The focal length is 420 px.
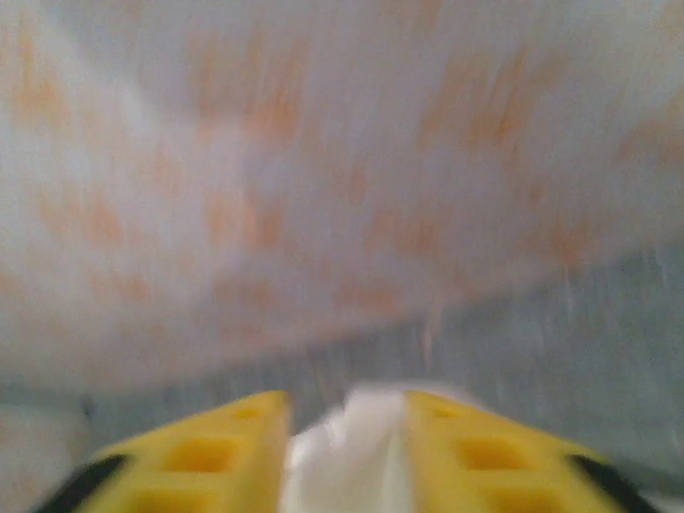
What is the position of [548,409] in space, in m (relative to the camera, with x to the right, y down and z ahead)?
(0.123, 0.095, 0.252)

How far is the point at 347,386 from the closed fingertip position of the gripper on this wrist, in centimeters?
26.5

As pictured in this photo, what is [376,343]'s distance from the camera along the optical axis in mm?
347

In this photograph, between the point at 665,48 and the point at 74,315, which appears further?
the point at 74,315

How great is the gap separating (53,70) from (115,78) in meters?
0.022

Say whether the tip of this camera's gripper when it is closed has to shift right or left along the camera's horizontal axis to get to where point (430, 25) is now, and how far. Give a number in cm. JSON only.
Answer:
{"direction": "right", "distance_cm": 2.8}

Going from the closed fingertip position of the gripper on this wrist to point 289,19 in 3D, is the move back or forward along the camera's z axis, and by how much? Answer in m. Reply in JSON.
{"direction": "forward", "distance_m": 0.044}

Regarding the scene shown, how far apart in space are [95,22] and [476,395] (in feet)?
0.927

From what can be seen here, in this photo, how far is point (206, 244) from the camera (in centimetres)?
25.9

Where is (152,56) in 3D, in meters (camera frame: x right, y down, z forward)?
(-0.070, -0.071, 0.149)

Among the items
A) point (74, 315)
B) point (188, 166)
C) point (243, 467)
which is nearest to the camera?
point (243, 467)

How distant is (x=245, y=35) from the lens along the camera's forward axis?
0.142 m

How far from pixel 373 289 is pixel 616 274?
0.158m

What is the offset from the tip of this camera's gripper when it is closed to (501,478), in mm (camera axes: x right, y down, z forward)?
(22, -3, -35)

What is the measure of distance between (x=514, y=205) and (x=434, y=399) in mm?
166

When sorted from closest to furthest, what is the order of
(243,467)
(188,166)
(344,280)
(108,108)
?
(243,467) → (108,108) → (188,166) → (344,280)

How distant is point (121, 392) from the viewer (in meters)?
0.568

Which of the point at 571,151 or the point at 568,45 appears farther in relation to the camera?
the point at 571,151

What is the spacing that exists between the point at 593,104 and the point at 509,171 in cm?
4.5

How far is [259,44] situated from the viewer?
145mm

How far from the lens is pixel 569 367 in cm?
25.5

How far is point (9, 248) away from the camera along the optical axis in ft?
0.871

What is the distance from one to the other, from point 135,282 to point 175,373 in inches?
9.20

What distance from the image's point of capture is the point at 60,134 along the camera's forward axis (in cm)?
18.1

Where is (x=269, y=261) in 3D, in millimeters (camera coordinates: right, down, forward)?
(-51, 5, 277)

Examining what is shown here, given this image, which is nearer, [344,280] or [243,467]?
[243,467]

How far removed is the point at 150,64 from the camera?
0.152m
